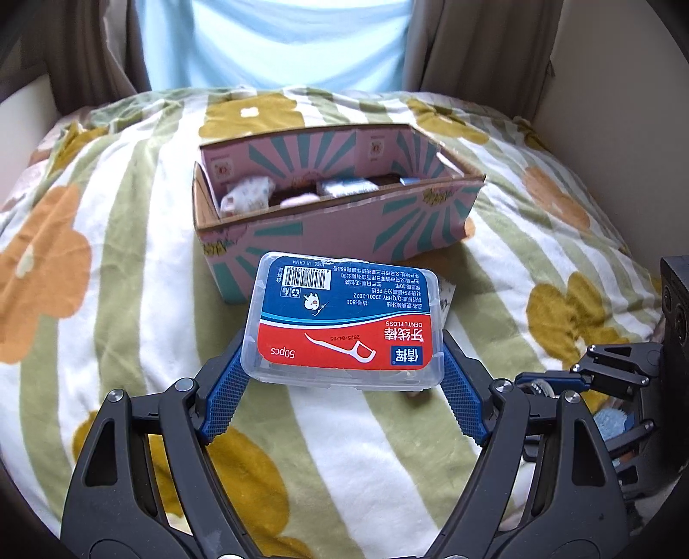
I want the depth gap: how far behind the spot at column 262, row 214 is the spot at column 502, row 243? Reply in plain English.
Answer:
Close to 16.1 cm.
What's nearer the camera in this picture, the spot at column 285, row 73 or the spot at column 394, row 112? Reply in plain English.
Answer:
The closer one is the spot at column 394, row 112.
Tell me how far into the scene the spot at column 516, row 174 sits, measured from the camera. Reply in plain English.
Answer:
52.9 cm, roughly.
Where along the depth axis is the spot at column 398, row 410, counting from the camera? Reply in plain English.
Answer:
The spot at column 398, row 410 sits about 21.8 cm away.
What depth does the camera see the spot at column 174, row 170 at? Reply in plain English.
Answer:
Approximately 32.7 cm.
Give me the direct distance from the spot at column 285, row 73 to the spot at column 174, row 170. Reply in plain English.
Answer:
Approximately 79.3 cm.
